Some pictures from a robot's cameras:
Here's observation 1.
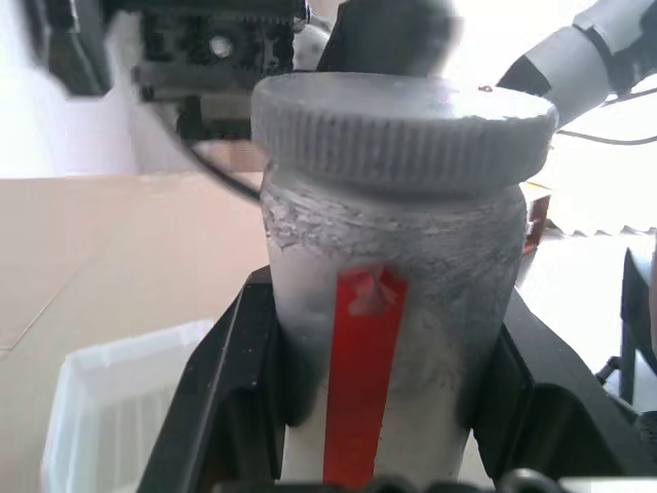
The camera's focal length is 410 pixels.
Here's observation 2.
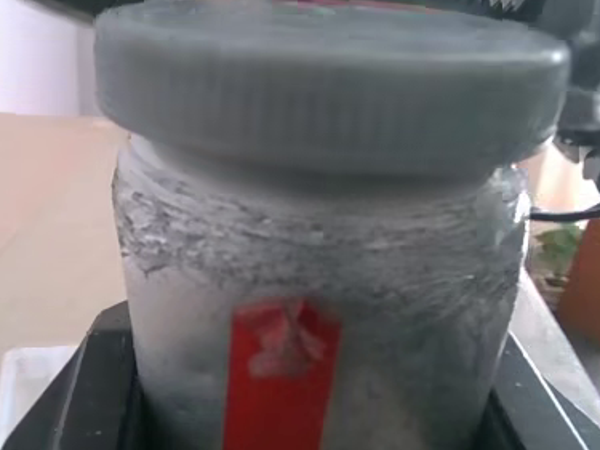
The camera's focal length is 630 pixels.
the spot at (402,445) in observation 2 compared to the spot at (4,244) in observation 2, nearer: The spot at (402,445) in observation 2
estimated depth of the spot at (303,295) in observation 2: 2.2 inches
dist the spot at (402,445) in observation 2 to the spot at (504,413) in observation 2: 0.5 inches
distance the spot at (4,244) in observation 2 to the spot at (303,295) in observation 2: 18.0 inches
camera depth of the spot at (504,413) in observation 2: 2.7 inches
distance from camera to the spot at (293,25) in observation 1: 4.6 inches
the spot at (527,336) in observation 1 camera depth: 2.6 inches
